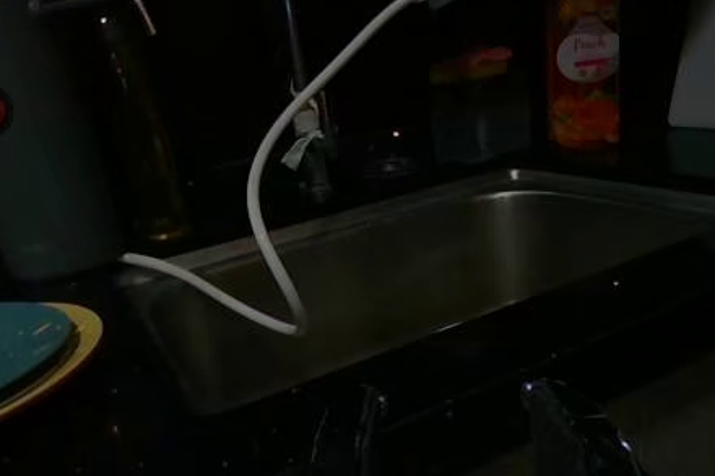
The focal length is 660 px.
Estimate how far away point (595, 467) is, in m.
0.079
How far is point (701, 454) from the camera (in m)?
0.487
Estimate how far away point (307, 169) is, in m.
0.761
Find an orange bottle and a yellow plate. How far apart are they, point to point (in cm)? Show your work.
Orange bottle: pixel (585, 5), depth ~ 77.2 cm
Yellow plate: pixel (86, 322), depth ~ 42.1 cm
Gap across the image ~ 55.9 cm
Depth gap = 77.2 - 42.1 = 35.1 cm
Distance = sqrt(gap across the image**2 + depth gap**2) = sqrt(55.9**2 + 35.1**2) = 66.0 cm
